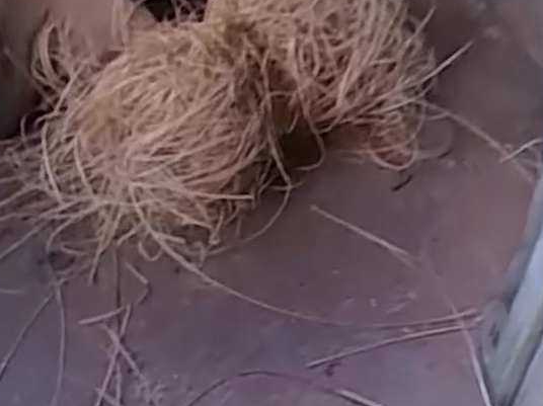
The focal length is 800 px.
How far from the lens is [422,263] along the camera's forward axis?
1.057 metres

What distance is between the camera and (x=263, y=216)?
1071 millimetres

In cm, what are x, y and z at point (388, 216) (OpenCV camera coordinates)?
(15.7, 1.8, 108.1)

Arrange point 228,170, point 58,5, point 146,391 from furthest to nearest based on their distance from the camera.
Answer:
point 58,5 > point 228,170 > point 146,391

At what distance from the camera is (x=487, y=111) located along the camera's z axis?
1.361 m

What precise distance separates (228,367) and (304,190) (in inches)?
11.49

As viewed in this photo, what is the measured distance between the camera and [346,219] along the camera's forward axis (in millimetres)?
1093

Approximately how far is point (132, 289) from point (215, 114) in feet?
0.757

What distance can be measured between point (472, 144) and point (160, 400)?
597 millimetres

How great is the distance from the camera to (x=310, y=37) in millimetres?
1094

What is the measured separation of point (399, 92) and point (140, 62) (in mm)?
393

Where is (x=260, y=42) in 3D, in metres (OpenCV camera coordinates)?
(-0.015, -0.223, 1.110)

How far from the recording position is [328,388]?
0.913 m

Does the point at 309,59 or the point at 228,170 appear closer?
the point at 228,170

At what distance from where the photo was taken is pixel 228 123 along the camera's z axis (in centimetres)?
96.8

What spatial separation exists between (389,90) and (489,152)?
17.5cm

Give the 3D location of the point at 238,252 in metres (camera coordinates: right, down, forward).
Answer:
(-0.042, 0.063, 1.023)

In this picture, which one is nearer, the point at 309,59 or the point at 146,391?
the point at 146,391

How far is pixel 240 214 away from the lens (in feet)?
3.455

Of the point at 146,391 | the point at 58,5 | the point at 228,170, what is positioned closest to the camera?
the point at 146,391

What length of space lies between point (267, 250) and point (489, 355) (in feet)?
1.001

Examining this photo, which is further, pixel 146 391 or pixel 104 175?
pixel 104 175

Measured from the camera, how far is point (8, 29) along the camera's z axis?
3.405ft
